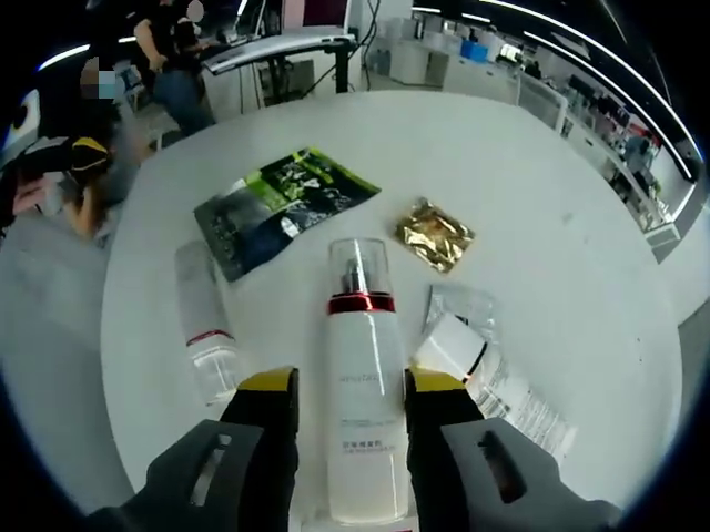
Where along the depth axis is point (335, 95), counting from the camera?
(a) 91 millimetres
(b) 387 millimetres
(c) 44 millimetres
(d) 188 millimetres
(b) 387 millimetres

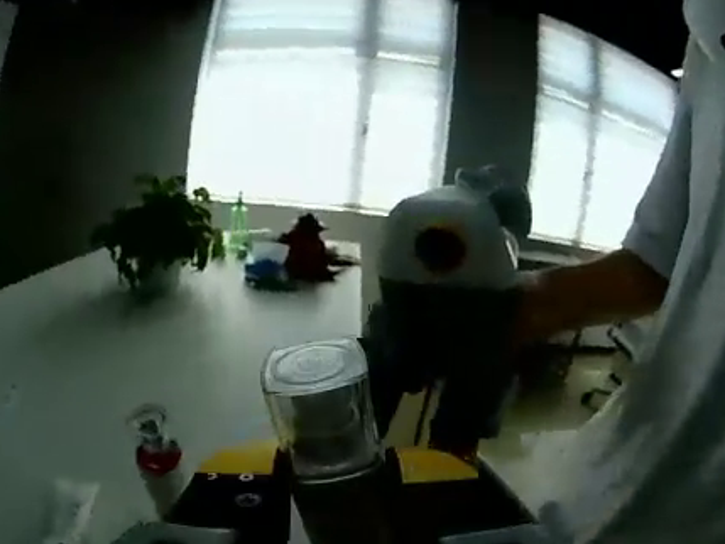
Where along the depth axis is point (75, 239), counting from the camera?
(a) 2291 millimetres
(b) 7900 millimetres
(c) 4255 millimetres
(a) 2291 millimetres

